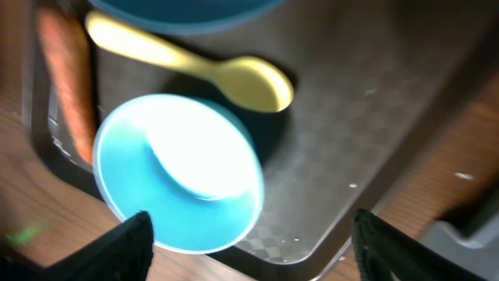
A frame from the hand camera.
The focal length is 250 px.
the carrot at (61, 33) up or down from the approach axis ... up
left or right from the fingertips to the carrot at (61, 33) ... left
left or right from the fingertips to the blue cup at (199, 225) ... left
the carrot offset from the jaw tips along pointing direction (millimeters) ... 115
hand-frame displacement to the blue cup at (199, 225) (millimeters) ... 37 to the left, 73 down, 80 forward
